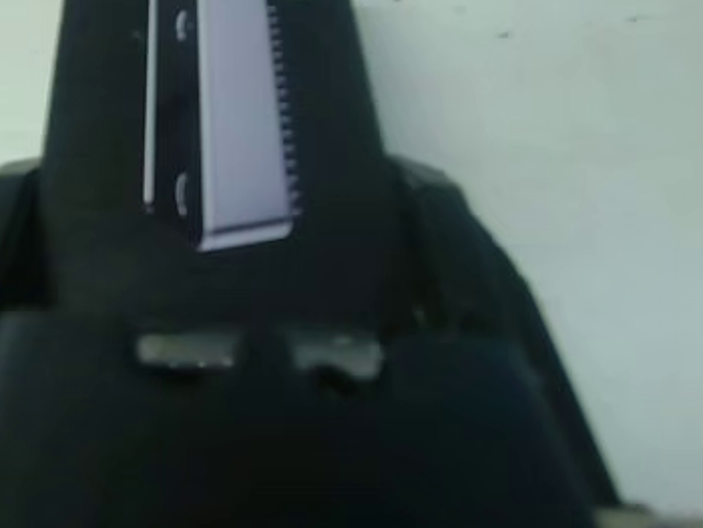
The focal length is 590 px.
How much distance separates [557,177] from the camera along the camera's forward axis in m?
0.166

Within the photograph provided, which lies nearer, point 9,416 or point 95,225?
point 9,416

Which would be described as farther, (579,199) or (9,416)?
(579,199)

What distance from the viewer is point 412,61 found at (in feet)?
0.558

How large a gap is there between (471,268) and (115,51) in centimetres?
7.0

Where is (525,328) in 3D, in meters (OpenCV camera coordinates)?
(0.022, 0.008, 0.085)

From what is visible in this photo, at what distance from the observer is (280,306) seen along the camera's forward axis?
8.6 cm

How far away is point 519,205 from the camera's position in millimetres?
162

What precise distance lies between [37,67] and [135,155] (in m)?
0.091

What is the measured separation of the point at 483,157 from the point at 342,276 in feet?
0.286

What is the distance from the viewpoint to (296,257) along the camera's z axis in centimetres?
9.0

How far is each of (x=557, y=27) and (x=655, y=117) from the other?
0.035m

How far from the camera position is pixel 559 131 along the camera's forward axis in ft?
0.558

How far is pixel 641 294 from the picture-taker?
16.1 centimetres

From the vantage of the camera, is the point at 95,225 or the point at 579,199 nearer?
the point at 95,225

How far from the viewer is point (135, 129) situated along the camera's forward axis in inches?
3.64

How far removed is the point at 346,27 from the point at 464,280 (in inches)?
2.09

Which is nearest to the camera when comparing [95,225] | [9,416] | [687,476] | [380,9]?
[9,416]

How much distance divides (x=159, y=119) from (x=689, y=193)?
0.452 ft

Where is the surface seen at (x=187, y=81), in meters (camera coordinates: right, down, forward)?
(-0.028, -0.032, 0.098)

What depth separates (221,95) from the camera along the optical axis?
0.320ft

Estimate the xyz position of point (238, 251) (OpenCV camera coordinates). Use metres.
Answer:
(-0.017, -0.002, 0.088)

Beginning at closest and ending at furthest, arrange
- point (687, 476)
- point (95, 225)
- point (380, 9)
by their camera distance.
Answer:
point (95, 225) → point (687, 476) → point (380, 9)
